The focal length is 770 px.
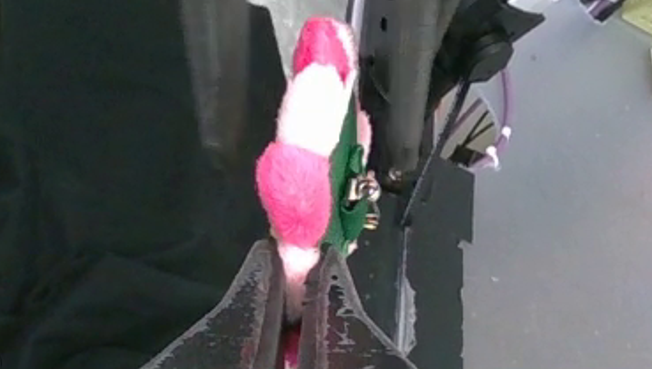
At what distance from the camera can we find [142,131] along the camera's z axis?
480 millimetres

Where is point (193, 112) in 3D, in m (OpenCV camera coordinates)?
(-0.087, -0.048, 0.507)

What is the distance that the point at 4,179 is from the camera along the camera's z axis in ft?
1.354

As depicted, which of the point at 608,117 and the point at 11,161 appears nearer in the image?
the point at 11,161

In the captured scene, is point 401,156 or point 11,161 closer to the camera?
point 401,156

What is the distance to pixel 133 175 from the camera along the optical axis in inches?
18.10

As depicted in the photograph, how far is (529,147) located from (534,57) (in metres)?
0.118

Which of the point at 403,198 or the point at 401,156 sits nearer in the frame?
the point at 401,156

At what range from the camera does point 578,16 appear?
824 millimetres

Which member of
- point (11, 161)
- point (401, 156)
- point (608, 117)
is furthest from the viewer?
point (608, 117)

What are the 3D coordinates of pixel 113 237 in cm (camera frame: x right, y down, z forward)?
(-11.9, 3.0, 43.2)

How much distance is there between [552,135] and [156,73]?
0.376m

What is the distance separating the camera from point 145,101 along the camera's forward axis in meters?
0.491

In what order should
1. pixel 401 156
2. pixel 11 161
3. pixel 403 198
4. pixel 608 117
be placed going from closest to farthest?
pixel 401 156
pixel 11 161
pixel 403 198
pixel 608 117

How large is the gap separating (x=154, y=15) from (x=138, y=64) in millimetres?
47

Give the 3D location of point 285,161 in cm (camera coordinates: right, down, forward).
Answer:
(-0.7, -0.4, 12.5)

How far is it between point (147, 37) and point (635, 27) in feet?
2.002

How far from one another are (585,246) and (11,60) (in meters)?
0.473

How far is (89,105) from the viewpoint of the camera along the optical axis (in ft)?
1.540

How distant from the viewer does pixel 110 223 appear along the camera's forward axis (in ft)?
1.428

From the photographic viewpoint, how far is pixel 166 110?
49.7 cm

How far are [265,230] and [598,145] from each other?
390mm

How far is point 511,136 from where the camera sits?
668 millimetres
